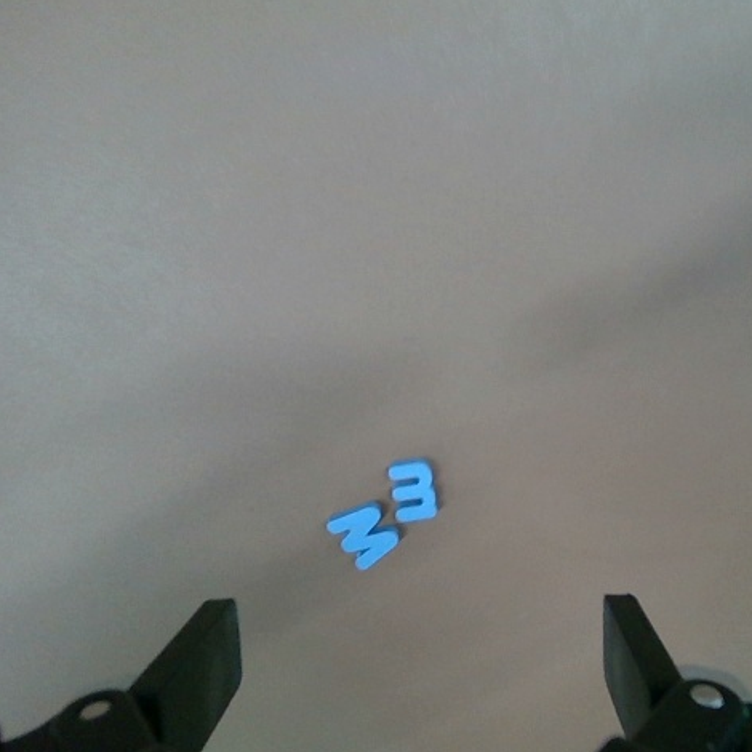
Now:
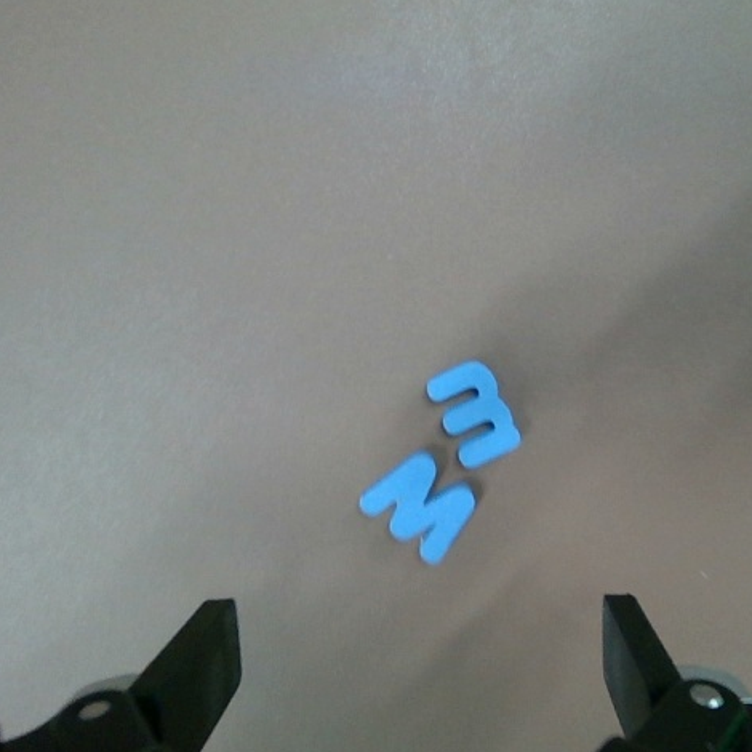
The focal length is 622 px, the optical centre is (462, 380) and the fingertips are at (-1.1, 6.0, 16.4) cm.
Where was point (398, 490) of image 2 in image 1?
[353, 522]
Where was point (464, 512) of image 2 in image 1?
[390, 545]
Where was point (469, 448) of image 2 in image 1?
[403, 511]
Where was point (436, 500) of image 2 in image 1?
[374, 534]
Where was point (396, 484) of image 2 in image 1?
[353, 519]
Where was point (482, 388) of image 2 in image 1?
[422, 479]
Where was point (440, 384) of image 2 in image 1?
[397, 470]
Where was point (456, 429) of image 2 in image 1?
[398, 498]
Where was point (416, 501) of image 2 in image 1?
[362, 532]
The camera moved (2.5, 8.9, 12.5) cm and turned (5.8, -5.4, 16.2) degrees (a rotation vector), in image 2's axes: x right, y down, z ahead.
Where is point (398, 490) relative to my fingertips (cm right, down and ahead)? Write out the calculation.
Match in image 1: (353, 522)
Lens distortion: small
Without the rotation = (353, 522) rotated by (-5.8, 5.4, -16.2) degrees = (463, 605)
Shift in y = 605 - 490 = 115 px
Pixels from centre = 605 - 380 = 225 px
Depth = (focal length * move down - pixels from centre * move ahead) / shift = (622 * 8.9 - 225 * 12.5) / 115 = (5535.8 - 2812.5) / 115 = 2723.3 / 115 = 23.7 cm
Right of the camera = (x - centre x) * depth / focal length = (398 - 462) * 23.7 / 622 = -2.4 cm
Down from the camera = (y - centre y) * depth / focal length = (490 - 380) * 23.7 / 622 = 4.2 cm
From the fingertips = (right, down, depth) - fingertips = (-2.4, 4.2, 23.7) - (-1.1, 6.0, 16.4) = (-1.3, -1.8, 7.3) cm
Between the fingers? no
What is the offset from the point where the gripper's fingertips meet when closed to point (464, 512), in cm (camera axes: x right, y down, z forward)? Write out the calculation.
Match in image 1: (390, 545)
Lens distortion: small
Without the rotation = (390, 545) rotated by (-5.8, 5.4, -16.2) degrees = (506, 619)
Shift in y = 619 - 512 = 107 px
Pixels from centre = 619 - 380 = 239 px
Depth = (focal length * move down - pixels from centre * move ahead) / shift = (622 * 8.9 - 239 * 12.5) / 107 = (5535.8 - 2987.5) / 107 = 2548.3 / 107 = 23.8 cm
Right of the camera = (x - centre x) * depth / focal length = (464 - 462) * 23.8 / 622 = 0.1 cm
Down from the camera = (y - centre y) * depth / focal length = (512 - 380) * 23.8 / 622 = 5.1 cm
From the fingertips = (right, down, depth) - fingertips = (0.1, 5.1, 23.8) - (-1.1, 6.0, 16.4) = (1.2, -0.9, 7.4) cm
Between the fingers? no
